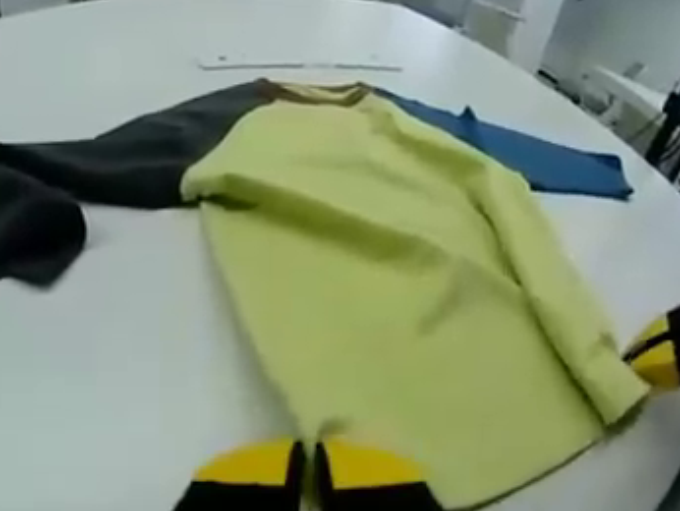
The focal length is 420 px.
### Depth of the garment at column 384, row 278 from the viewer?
24.6 cm

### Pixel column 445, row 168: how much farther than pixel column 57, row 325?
17.6 cm

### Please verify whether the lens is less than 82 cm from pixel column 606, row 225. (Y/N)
Y

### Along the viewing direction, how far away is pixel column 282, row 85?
41.0 cm

